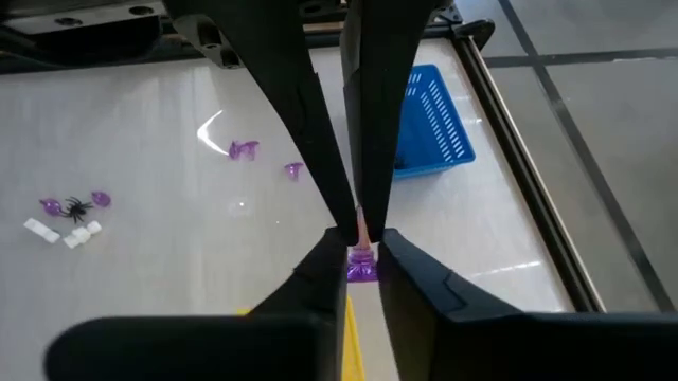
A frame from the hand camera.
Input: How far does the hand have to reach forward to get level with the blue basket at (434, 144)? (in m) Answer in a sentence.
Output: In the gripper's forward direction, the gap from the tips to the blue basket at (434, 144) measures 0.378m.
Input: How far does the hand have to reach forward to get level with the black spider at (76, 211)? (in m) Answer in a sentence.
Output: In the gripper's forward direction, the gap from the tips to the black spider at (76, 211) measures 0.256m.
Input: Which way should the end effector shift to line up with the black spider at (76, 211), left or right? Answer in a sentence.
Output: Compared with the jaws, the black spider at (76, 211) is off to the left.
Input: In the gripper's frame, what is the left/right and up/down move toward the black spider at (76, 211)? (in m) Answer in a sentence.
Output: Aligning the claw with the black spider at (76, 211) in the gripper's frame takes 0.306m to the left and 0.104m down.
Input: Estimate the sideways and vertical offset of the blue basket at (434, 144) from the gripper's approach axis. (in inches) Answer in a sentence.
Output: The alignment correction needed for the blue basket at (434, 144) in the gripper's own frame is 4.9in to the right and 2.2in down.
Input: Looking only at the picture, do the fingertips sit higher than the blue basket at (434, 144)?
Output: No.
